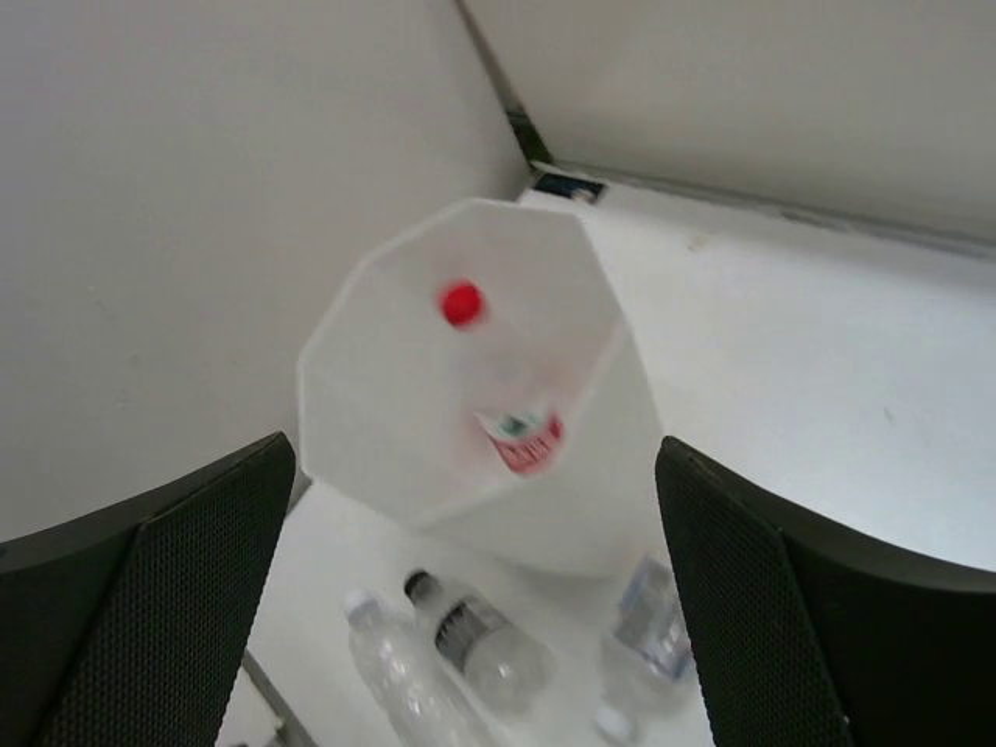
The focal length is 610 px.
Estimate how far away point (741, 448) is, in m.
0.543
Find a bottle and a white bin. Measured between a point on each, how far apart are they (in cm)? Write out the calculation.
Bottle: pixel (430, 715), depth ≈ 50.9 cm
White bin: pixel (392, 436), depth ≈ 46.2 cm
Offset across the image ≈ 24.0 cm
Depth offset = 50.9 − 46.2 = 4.7 cm
Total distance = √(offset across the image² + depth offset²) = √(24.0² + 4.7²) = 24.5 cm
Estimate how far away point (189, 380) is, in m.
0.632
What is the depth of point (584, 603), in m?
0.538
